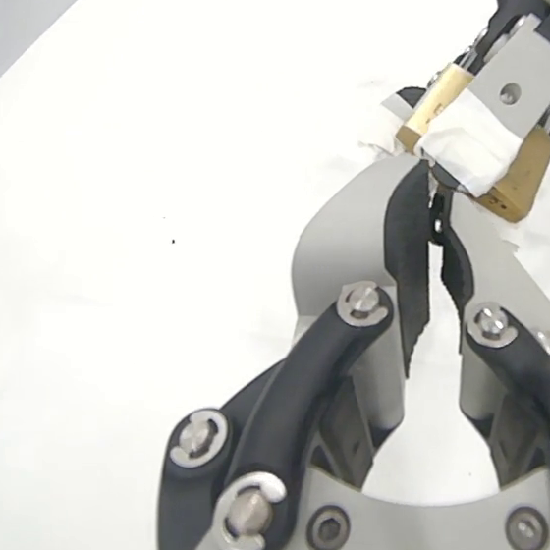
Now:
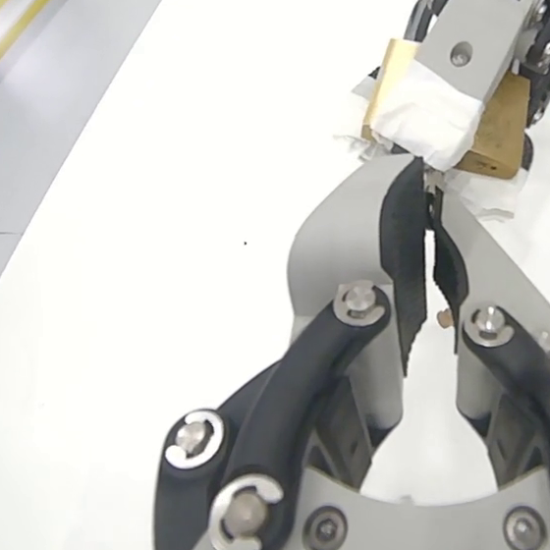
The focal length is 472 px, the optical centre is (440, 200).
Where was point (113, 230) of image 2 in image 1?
[11, 203]
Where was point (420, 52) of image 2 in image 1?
[473, 83]
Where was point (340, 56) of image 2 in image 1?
[302, 68]
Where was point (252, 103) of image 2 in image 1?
[200, 96]
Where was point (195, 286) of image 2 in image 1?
[105, 280]
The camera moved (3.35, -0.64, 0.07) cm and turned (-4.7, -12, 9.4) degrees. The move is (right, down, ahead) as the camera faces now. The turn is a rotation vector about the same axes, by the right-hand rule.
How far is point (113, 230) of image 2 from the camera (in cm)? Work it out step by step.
Match in image 1: (11, 203)
Lens distortion: too large to triangulate
Depth ≈ 34.6 cm
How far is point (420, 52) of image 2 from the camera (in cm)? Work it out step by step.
Match in image 1: (473, 83)
Lens distortion: small
With the camera's turn undone = (473, 83) rotated by (4.7, 12, -9.4) degrees = (553, 24)
Parallax in x = 553 − 420 = 133 px
Pixels from centre = 553 − 440 = 113 px
Depth = (focal length × move right − pixels from centre × move ahead) ÷ parallax = (472 × 3.35 − 113 × 0.07) ÷ 133 = (1581.2 − 7.91) ÷ 133 = 1573.29 ÷ 133 = 11.8 cm
